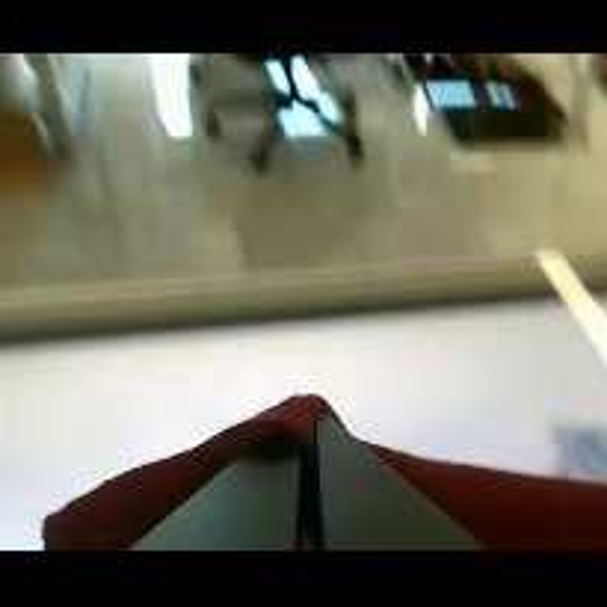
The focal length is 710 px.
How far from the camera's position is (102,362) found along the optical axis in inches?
39.55

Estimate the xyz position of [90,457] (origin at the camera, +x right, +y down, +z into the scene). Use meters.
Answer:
(-0.260, 0.188, 0.859)

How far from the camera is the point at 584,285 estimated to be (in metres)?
1.139

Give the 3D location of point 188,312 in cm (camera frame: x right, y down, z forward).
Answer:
(-17.8, 1.4, 109.5)

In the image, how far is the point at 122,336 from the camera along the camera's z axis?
105.5 centimetres

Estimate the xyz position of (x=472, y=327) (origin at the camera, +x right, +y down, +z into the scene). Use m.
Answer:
(0.249, 0.035, 1.056)

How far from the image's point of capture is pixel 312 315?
1.084 m

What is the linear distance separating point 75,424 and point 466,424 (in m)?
0.497

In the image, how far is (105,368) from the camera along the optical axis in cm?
99.6

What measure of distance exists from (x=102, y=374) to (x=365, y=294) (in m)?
0.417

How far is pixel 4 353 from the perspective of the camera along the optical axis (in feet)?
3.372

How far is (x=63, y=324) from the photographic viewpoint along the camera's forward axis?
3.547 ft

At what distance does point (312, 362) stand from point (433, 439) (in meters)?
0.210

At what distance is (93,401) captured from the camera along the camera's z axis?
0.942 m

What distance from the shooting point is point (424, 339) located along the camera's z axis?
1.034 m

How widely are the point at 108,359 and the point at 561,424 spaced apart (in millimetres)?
616

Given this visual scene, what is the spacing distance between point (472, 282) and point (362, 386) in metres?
0.296

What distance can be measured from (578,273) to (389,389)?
0.427 m
